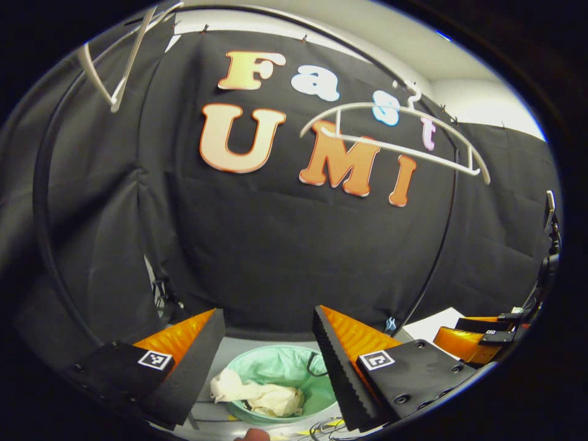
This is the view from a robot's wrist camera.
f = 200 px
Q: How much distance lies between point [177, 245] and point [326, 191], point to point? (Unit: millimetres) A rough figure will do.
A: Best guess: 704 mm.
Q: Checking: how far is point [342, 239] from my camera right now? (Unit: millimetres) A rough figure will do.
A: 839 mm or so.
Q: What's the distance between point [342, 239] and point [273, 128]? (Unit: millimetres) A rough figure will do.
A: Around 591 mm, point to point.
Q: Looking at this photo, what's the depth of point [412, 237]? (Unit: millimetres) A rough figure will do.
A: Around 867 mm.
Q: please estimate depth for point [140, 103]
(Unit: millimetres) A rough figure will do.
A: That's 462 mm.
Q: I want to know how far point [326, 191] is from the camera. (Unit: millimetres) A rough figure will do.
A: The camera is 765 mm from point [326, 191].
